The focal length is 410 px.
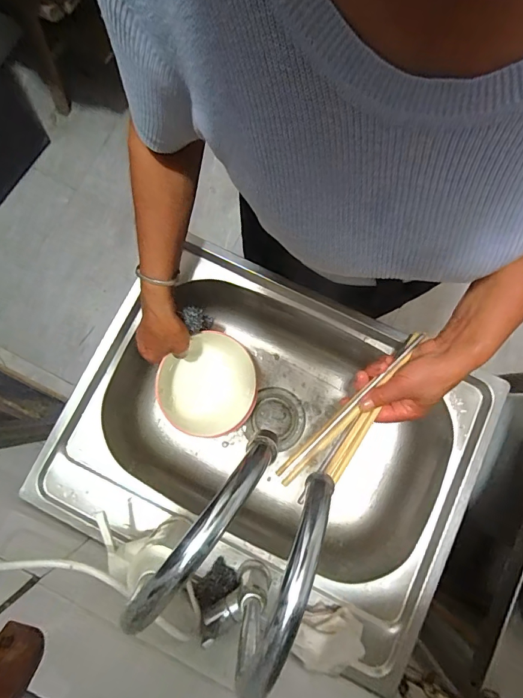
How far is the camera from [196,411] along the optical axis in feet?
2.08

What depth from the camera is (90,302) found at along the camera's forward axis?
1.37m

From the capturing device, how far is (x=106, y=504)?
0.54 m

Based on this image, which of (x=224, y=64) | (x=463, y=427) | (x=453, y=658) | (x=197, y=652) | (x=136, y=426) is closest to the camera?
(x=224, y=64)

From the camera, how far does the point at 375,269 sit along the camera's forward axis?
1.049ft

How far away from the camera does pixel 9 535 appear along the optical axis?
1.731 feet

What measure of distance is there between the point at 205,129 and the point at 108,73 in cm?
151.5

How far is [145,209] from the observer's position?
0.46 m

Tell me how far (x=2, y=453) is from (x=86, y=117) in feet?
4.27

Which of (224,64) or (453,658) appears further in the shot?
(453,658)

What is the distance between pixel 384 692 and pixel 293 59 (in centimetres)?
66.5

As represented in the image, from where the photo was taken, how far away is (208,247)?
57.7 centimetres

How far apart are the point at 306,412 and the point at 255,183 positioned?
48.9 cm

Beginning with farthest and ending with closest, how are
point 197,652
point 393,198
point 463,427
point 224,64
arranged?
point 463,427
point 197,652
point 393,198
point 224,64

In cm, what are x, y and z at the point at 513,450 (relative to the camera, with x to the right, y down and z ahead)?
(49.3, 19.9, 81.5)

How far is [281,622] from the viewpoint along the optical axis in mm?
235

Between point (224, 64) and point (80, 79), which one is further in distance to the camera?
point (80, 79)

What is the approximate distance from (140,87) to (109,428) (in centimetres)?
43.1

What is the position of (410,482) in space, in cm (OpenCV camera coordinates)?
(23.0, 20.6, 64.3)

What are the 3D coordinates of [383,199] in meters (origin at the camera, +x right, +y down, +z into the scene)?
(0.082, -0.101, 0.274)

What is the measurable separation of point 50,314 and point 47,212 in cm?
36.9

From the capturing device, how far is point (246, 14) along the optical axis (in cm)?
20.6

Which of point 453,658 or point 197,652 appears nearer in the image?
point 197,652
